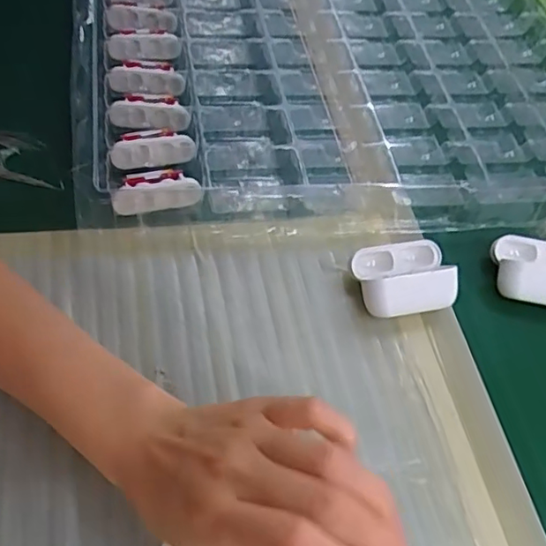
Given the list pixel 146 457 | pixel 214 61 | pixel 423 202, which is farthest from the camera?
pixel 214 61

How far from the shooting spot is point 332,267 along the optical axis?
0.404 metres

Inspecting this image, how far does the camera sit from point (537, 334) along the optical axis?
0.419 m

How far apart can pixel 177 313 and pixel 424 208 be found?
0.219 m

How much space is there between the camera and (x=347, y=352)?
1.231ft

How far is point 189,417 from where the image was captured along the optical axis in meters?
0.257

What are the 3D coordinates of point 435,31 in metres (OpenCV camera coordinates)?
(0.159, -0.239, 0.584)

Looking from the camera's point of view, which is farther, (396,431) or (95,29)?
(95,29)

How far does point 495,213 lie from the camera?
0.455 m

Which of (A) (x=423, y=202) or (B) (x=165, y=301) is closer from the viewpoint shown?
(B) (x=165, y=301)

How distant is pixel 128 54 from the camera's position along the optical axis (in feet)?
1.579

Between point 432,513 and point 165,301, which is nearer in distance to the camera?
point 432,513

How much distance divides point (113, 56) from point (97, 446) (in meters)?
0.349

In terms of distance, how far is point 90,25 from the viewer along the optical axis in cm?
46.2

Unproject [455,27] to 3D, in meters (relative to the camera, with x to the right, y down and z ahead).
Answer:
(0.180, -0.244, 0.588)

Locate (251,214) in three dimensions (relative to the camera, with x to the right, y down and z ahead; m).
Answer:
(-0.016, -0.043, 0.418)

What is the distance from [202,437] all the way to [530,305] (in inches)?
11.09

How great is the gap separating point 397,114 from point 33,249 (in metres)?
0.320

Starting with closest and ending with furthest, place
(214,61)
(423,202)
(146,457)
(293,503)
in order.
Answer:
1. (293,503)
2. (146,457)
3. (423,202)
4. (214,61)

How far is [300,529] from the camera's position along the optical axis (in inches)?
7.38

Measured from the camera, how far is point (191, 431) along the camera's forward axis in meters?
0.245

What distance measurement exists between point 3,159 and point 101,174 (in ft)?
0.302

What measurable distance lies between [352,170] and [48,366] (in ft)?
0.936
